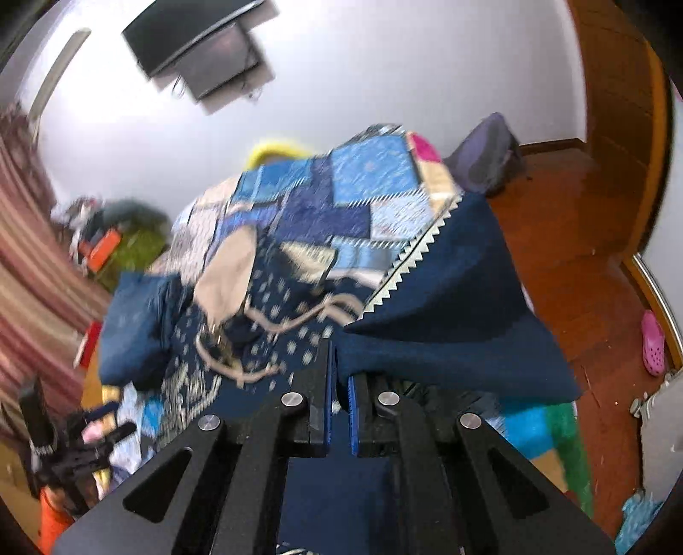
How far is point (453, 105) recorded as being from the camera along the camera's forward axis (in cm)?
107.6

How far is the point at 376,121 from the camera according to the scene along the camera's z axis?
3.871 ft

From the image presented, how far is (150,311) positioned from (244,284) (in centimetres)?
22.8

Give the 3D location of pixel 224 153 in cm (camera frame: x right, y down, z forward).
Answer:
(-61.2, -72.9, 126.0)

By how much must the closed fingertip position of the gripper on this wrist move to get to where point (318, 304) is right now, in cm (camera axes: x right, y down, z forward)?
(-1.7, -1.4, 15.0)

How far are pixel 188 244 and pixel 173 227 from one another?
0.481ft

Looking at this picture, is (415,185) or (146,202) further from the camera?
(146,202)

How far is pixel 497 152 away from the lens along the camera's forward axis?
96.2cm

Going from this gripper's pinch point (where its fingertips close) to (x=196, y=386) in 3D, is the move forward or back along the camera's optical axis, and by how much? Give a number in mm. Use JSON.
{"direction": "forward", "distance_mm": 170}

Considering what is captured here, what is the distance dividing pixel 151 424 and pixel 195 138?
4.625 feet

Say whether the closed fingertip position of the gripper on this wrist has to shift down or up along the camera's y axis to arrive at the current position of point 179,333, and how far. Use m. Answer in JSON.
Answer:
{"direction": "down", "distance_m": 0.045}

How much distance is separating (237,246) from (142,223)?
4.872 feet

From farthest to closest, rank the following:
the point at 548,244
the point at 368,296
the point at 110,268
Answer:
the point at 110,268 > the point at 548,244 > the point at 368,296

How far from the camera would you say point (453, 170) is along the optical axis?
1.13m

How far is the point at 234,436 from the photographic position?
6.2cm

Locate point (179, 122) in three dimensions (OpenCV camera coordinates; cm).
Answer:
(-85.4, -89.3, 107.7)

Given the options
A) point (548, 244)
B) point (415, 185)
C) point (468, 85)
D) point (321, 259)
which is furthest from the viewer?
point (468, 85)

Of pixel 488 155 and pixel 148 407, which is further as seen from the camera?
pixel 488 155

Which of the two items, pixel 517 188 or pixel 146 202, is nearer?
pixel 517 188

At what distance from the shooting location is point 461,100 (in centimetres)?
105.0

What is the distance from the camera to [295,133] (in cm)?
122.2

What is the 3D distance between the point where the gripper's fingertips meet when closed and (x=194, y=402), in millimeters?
265

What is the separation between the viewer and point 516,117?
1061mm

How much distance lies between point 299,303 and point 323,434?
0.23m

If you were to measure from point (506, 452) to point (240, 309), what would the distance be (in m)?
0.33

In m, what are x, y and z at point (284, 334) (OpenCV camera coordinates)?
(-0.054, 0.057, 0.285)

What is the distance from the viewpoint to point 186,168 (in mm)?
1294
